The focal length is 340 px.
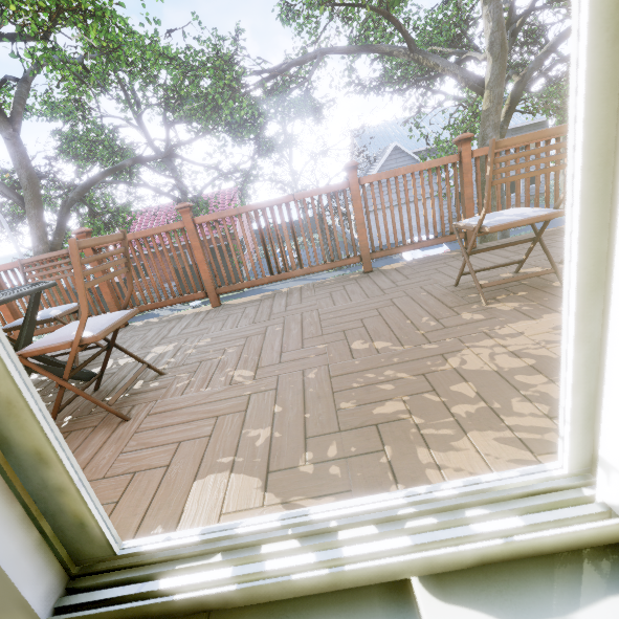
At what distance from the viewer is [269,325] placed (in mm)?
2707

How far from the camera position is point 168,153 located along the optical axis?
10.9 meters

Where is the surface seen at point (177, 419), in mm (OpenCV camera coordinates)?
(-665, 556, 1662)

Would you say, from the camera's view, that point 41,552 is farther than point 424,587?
Yes

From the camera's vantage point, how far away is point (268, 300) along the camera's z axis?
136 inches

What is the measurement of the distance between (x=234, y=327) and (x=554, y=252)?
2763 millimetres

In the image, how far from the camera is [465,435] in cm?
116

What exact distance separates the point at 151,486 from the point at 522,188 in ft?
108

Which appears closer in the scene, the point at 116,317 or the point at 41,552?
the point at 41,552

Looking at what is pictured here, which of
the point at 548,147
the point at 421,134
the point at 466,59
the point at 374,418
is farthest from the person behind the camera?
the point at 421,134

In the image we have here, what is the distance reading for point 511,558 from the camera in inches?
30.4

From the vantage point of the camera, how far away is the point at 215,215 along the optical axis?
3.38 m

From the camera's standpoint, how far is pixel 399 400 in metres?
1.42

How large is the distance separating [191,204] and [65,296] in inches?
68.7

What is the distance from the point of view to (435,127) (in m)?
30.1

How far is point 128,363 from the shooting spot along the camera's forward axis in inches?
102

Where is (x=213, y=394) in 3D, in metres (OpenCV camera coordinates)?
(-0.53, 0.47, 1.83)

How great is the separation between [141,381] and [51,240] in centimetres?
968

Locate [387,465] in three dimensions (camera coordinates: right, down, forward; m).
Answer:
(0.26, 0.52, 1.11)

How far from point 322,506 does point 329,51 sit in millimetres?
11163

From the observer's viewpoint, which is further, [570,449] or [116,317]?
[116,317]

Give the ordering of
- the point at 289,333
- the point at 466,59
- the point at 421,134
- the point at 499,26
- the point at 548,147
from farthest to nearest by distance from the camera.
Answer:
the point at 421,134 → the point at 466,59 → the point at 499,26 → the point at 289,333 → the point at 548,147

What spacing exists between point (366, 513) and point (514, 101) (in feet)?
32.0
